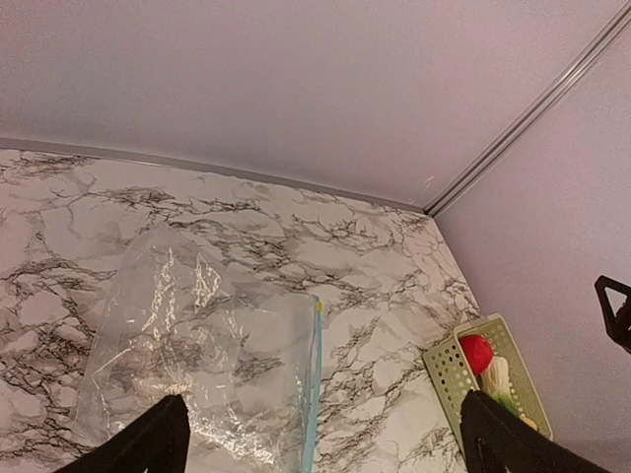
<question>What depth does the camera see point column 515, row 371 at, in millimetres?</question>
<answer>559</answer>
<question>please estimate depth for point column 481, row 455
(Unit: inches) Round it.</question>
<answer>3</answer>
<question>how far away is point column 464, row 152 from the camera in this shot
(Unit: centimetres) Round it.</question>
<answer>75</answer>
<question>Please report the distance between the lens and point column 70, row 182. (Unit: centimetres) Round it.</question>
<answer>36</answer>
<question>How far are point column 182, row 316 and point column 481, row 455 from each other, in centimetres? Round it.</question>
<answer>35</answer>
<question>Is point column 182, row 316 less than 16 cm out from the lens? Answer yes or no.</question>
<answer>no</answer>
